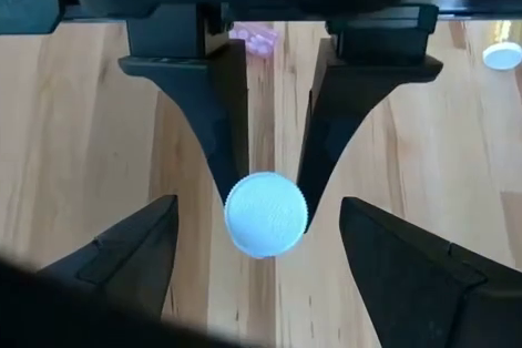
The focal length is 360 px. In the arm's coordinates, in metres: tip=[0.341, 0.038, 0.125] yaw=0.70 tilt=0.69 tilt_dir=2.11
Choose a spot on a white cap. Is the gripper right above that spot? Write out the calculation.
White cap: at (265, 215)
Where the gripper would land: (267, 213)
Gap right in the picture: about -0.001 m
Gap up in the picture: about -0.001 m
Picture right, in the arm's axes = (cos(yaw), sin(yaw)) = (cos(0.70), sin(0.70)) = (0.765, 0.644)
Picture up, in the arm's axes = (-sin(yaw), cos(yaw)) = (-0.644, 0.765)
Move = gap right * picture right + gap up * picture up = -0.001 * (0.765, 0.644) + (-0.001) * (-0.644, 0.765) = (0.000, -0.001) m
Goal = tip + move = (0.341, 0.038) + (0.000, -0.001) = (0.341, 0.037) m
Distance to move = sqrt(0.000^2 + (-0.001)^2) = 0.001 m
Lined up (within 0.02 m)? 0.001 < 0.02, so yes
